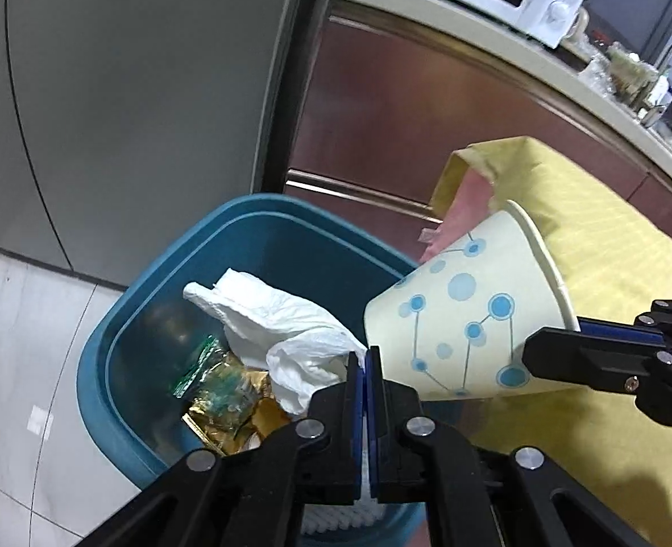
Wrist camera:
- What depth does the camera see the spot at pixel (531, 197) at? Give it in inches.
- roughly 9.7in
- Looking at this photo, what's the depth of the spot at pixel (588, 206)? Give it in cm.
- roughly 24.1cm
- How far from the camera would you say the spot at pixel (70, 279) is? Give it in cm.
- roughly 79.0cm
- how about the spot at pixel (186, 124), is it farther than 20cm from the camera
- yep
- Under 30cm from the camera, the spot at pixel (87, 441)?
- nope
